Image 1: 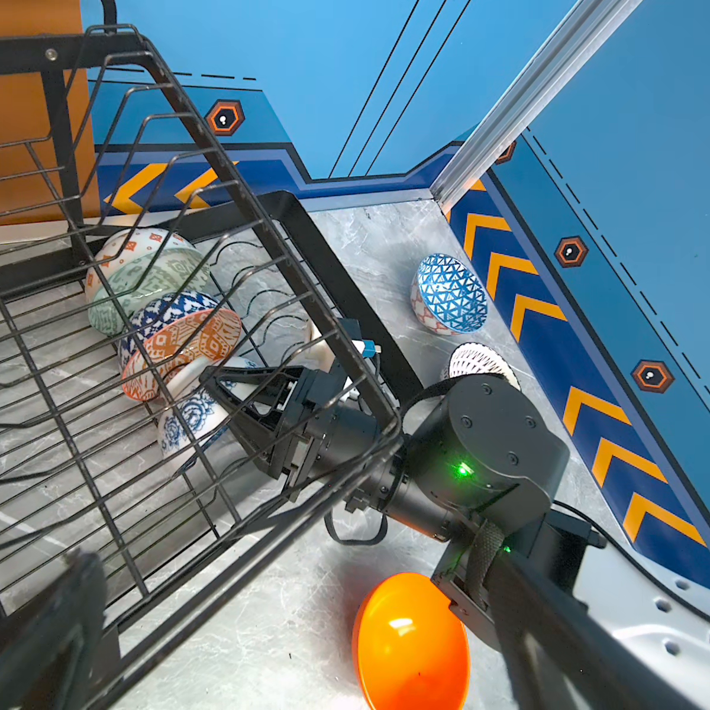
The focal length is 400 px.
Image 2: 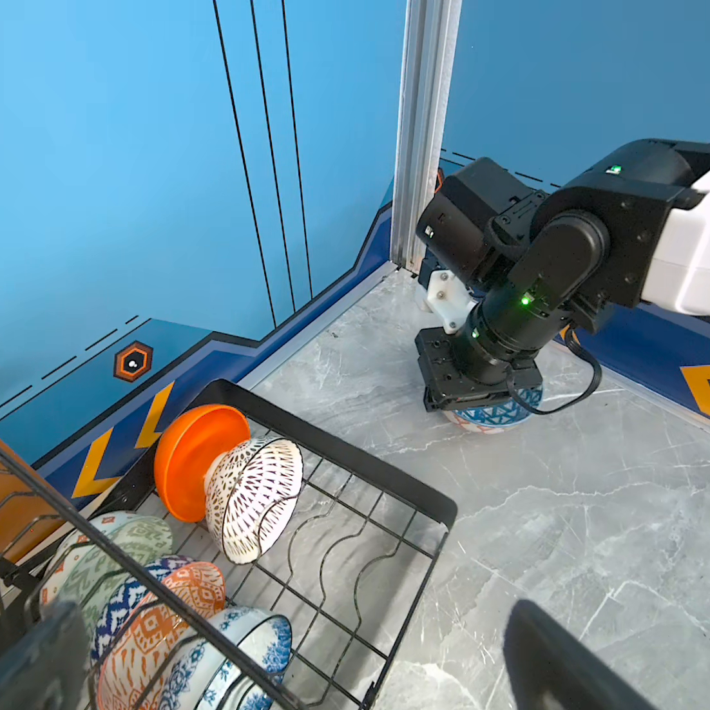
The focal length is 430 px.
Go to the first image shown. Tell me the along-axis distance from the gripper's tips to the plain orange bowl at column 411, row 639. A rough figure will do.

That'd be 16cm.

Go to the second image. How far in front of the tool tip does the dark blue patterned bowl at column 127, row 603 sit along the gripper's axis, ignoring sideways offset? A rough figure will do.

15cm in the pointing direction.

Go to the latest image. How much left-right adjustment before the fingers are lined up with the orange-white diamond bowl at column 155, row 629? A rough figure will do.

Roughly 10cm to the left.

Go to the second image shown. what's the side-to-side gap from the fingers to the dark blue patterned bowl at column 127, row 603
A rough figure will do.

About 12cm to the left.

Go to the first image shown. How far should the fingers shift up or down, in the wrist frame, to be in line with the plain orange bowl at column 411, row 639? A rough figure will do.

A correction of 31cm down.

